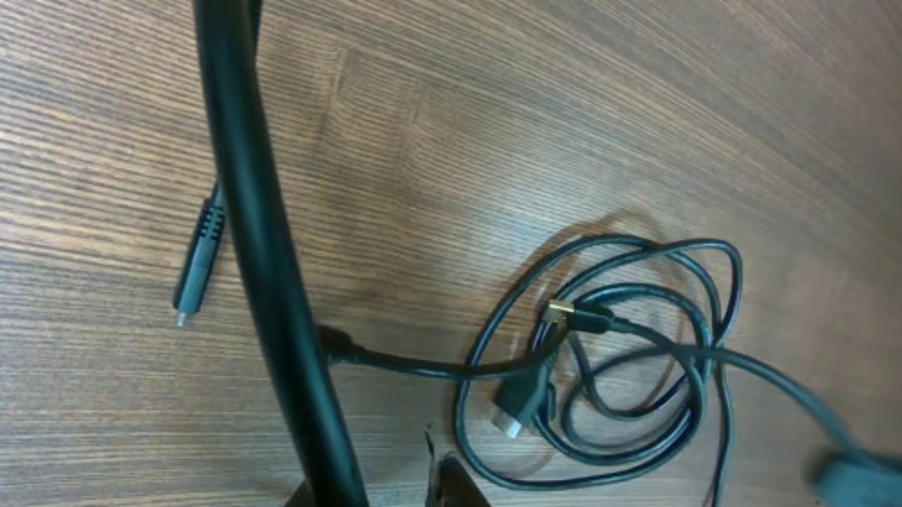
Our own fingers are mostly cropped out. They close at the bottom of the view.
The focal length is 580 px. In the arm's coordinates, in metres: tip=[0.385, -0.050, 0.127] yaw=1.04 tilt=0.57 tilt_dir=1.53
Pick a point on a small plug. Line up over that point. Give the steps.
Small plug: at (189, 285)
Going straight down, the gripper lands at: (209, 299)
Error right in the image: about -0.008 m
Error up in the image: about 0.007 m
Image right, in the arm's axes = (cos(yaw), sin(yaw)) = (cos(1.04), sin(1.04)) = (0.506, 0.862)
Image up, in the arm's axes = (-sin(yaw), cos(yaw)) = (-0.862, 0.506)
Move = error right * image right + error up * image up = -0.008 * (0.506, 0.862) + 0.007 * (-0.862, 0.506) = (-0.010, -0.003) m
Target = tip + move = (0.385, -0.050) + (-0.010, -0.003) = (0.375, -0.053) m
Distance to move = sqrt((-0.010)^2 + (-0.003)^2) = 0.010 m
Lined up before the move (within 0.02 m)? 0.010 < 0.02, so yes
